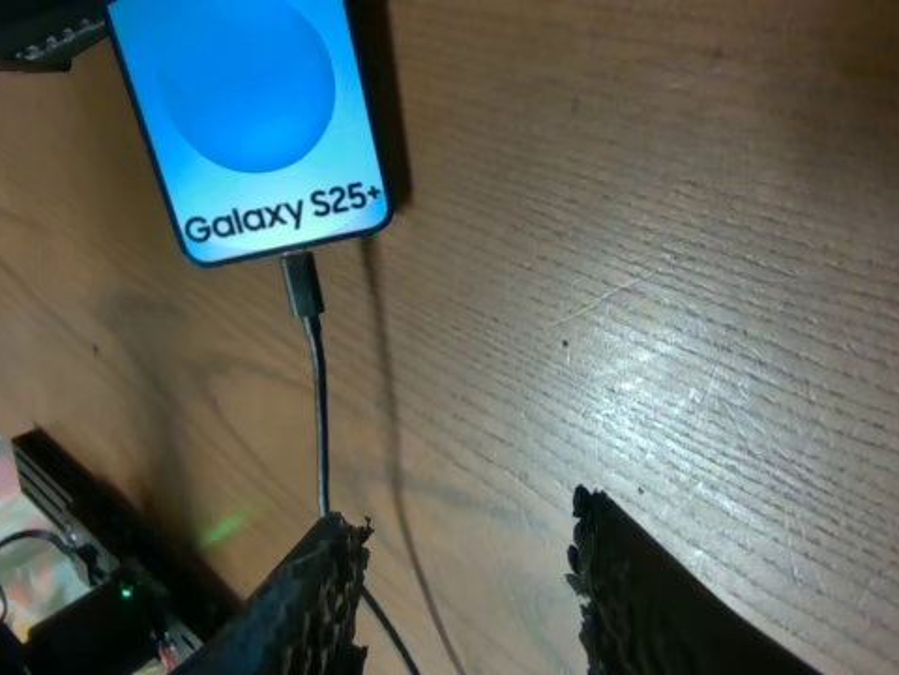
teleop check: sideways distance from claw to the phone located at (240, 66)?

Left 6.4 cm

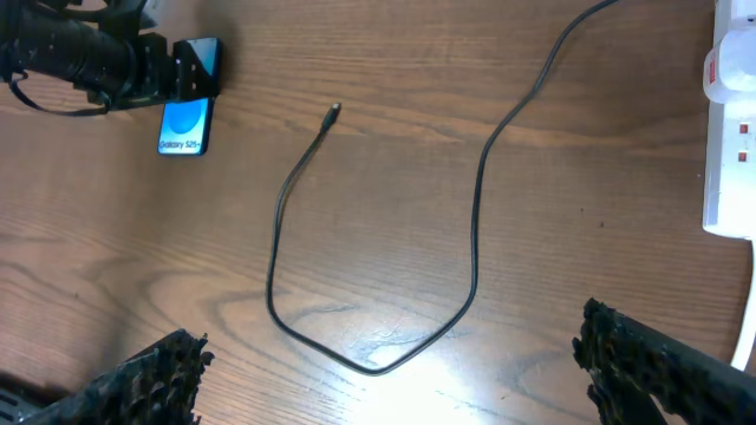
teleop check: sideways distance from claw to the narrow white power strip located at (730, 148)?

Right 27.2 cm

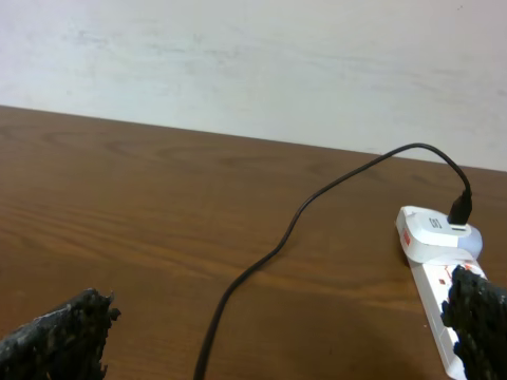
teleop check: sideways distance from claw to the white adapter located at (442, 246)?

Right 16.2 cm

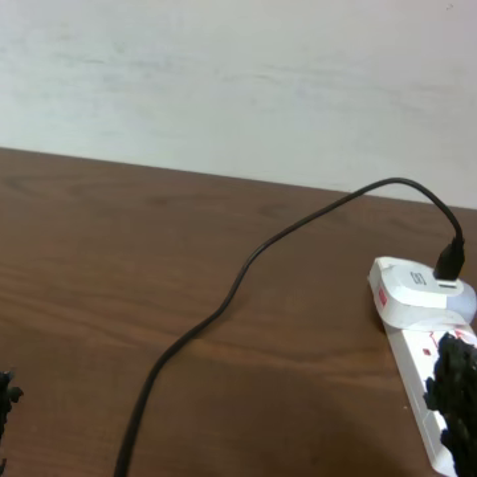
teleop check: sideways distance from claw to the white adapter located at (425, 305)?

Right 16.1 cm

